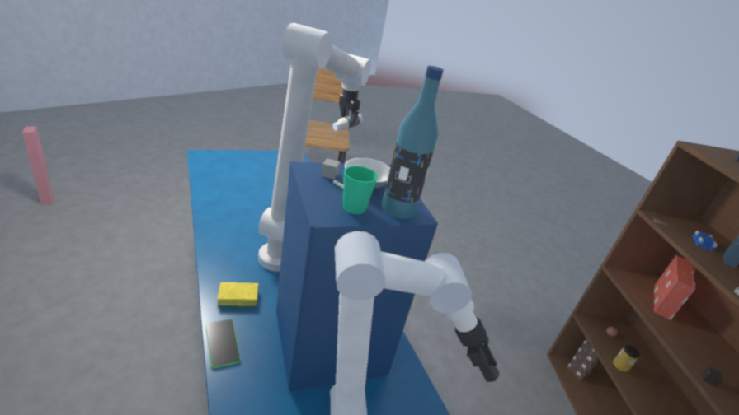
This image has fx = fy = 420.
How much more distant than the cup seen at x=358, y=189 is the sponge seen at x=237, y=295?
42.6 cm
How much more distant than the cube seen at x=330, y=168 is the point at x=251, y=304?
29.7 cm
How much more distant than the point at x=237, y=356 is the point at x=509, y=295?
144.6 cm
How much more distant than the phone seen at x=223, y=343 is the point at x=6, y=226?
112.9 cm
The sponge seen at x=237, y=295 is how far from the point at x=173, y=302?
98.3 cm
